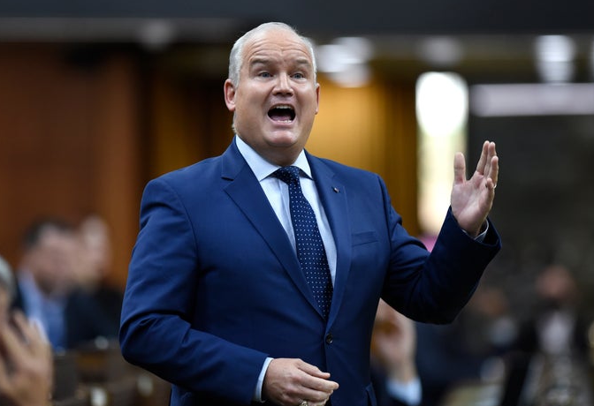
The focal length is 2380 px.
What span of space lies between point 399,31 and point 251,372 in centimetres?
1550

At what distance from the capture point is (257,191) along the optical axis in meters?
5.53

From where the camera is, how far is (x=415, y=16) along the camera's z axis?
66.2 ft

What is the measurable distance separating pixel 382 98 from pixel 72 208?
22.7 feet

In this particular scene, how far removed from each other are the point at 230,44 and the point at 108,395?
12.9 meters

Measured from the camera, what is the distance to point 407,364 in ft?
34.6

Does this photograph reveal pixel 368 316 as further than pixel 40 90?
No

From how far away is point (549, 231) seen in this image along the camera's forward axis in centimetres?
4516

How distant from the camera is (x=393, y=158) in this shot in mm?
29374

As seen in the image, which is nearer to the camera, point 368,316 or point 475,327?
point 368,316

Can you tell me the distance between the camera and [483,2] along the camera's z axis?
20231 millimetres

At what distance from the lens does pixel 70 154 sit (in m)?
23.4

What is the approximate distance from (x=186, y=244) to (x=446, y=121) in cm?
2584

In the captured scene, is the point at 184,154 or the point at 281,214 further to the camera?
the point at 184,154

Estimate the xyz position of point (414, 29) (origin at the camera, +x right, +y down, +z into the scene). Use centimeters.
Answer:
(100, -148, 2029)

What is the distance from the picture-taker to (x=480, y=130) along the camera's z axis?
37310 mm

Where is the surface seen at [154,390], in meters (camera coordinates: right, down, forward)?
(-0.65, 0.86, 10.92)

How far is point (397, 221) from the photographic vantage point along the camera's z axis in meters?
6.00

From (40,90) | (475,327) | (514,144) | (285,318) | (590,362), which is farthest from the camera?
(514,144)

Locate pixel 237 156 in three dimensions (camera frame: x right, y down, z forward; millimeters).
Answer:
(-143, -111, 5695)

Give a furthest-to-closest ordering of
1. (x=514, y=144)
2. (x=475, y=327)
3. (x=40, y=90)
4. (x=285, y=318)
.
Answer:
(x=514, y=144)
(x=475, y=327)
(x=40, y=90)
(x=285, y=318)

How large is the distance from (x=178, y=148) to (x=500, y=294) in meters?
10.8

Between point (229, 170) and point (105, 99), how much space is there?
1811 cm
